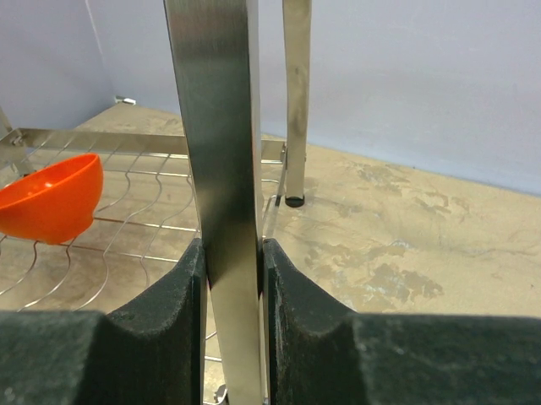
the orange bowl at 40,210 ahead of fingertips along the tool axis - 10 cm
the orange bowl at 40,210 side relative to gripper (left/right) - left
